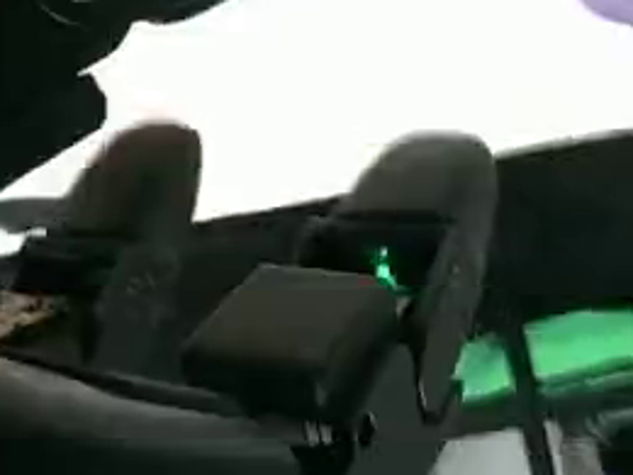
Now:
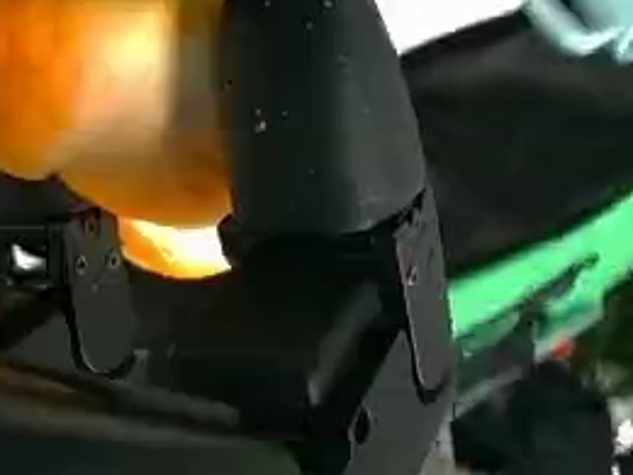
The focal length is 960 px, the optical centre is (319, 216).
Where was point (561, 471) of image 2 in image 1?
out of view
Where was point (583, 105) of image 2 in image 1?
out of view
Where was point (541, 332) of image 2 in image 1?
out of view
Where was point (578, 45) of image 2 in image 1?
out of view
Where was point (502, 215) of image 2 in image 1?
out of view
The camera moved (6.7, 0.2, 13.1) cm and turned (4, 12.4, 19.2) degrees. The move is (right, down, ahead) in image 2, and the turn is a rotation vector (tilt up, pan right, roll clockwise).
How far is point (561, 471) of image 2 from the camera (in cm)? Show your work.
Same point in image 1: out of view, so can't triangulate
Depth by eye ≈ 302.1 cm
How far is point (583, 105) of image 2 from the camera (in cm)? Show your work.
Same point in image 1: out of view, so can't triangulate
Depth by eye ≈ 89.1 cm
